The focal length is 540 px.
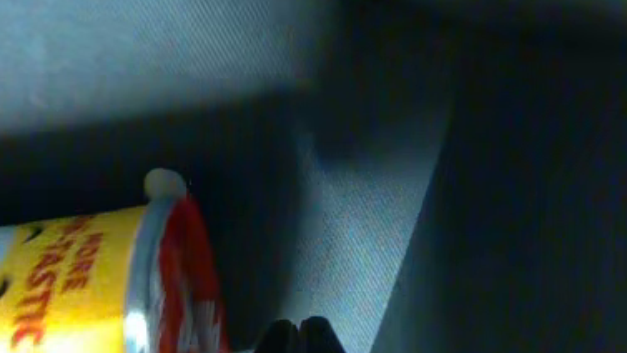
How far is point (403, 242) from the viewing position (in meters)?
0.138

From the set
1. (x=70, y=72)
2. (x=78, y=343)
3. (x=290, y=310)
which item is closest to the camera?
(x=78, y=343)

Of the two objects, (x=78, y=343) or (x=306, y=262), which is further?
(x=306, y=262)

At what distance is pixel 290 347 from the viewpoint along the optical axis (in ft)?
0.273

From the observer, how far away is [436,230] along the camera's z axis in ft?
0.430

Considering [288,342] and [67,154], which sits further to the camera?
[67,154]

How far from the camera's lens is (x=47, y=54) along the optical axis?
118mm

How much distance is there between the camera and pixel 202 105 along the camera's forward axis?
12.4 centimetres

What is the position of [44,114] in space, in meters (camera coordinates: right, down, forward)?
(-0.063, -0.014, 0.122)

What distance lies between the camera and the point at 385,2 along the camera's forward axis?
0.396ft

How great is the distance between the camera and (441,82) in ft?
0.417

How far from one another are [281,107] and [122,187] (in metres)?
0.043

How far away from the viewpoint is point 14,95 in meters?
0.120

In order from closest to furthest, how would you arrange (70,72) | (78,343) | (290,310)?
(78,343)
(70,72)
(290,310)

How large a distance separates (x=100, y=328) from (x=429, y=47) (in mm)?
90

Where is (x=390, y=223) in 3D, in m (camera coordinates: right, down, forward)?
(0.019, 0.012, 0.136)

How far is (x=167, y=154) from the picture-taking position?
12.7cm

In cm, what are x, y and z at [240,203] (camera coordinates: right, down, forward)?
(-1.8, 0.7, 13.2)

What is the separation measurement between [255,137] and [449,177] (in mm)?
47

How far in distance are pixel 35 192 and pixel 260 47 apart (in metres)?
0.064

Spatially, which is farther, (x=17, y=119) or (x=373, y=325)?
(x=373, y=325)

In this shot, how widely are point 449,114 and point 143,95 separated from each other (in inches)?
2.83

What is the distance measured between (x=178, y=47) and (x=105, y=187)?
0.038 m
